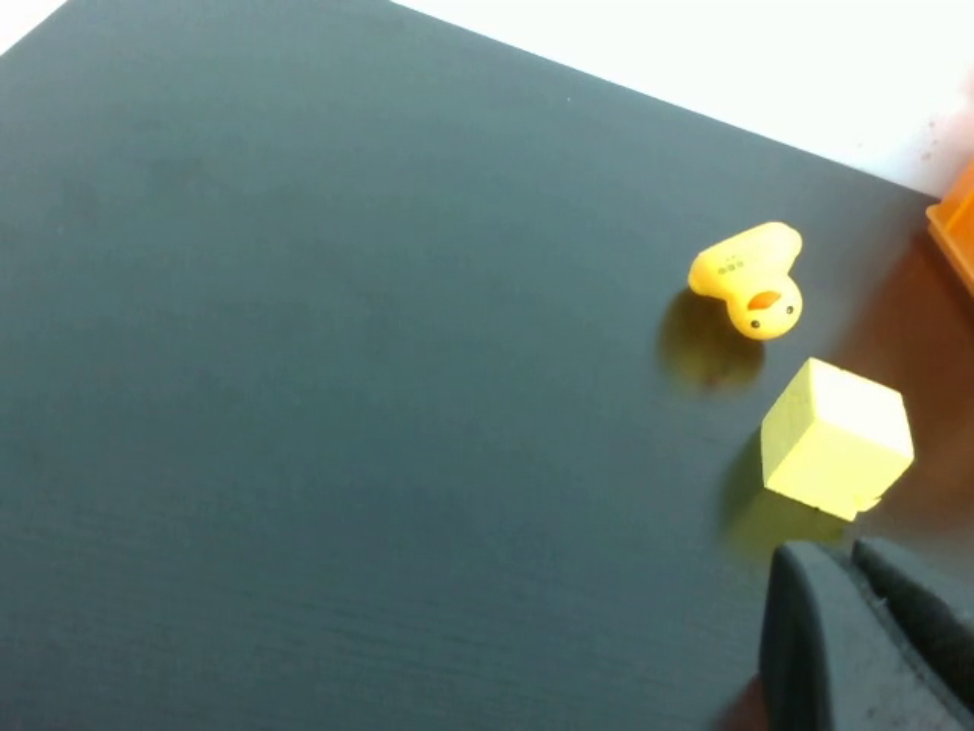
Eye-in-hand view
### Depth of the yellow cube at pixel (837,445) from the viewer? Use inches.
About 12.6 in

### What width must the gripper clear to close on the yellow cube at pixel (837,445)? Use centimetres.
About 5.5 cm

